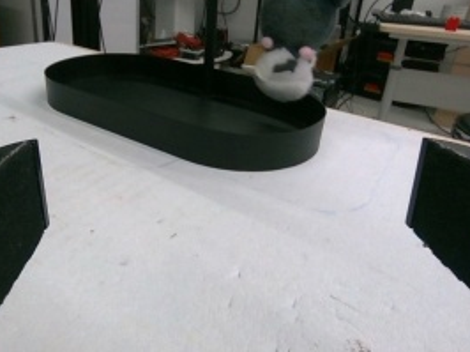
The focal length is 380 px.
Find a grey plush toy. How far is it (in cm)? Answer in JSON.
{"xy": [303, 2], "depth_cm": 30.8}
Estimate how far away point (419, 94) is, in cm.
169.4
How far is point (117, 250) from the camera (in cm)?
19.7
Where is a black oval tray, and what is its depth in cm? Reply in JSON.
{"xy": [197, 128], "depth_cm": 27.7}
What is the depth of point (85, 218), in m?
0.221
